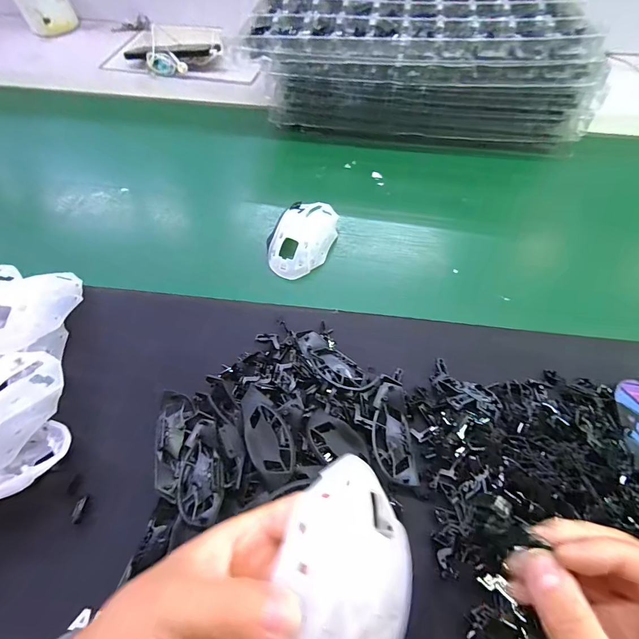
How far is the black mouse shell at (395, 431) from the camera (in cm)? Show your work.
Edge pixels: (383, 375), (403, 485)
Real size ≈ 9.3 cm
Apparent size = √((403 − 383)² + (485 − 375)²) = 112 px
Focal length ≈ 350 px
Distance = focal length × real size / apparent size = 350 × 9.3 / 112 = 29.1 cm
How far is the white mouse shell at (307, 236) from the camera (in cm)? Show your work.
Edge pixels: (296, 203), (296, 280)
Real size ≈ 9.2 cm
Apparent size = 280 − 203 = 77 px
Distance = focal length × real size / apparent size = 350 × 9.2 / 77 = 41.8 cm
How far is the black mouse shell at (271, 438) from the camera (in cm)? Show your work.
Edge pixels: (250, 386), (283, 485)
Real size ≈ 8.7 cm
Apparent size = √((283 − 250)² + (485 − 386)²) = 104 px
Distance = focal length × real size / apparent size = 350 × 8.7 / 104 = 29.3 cm
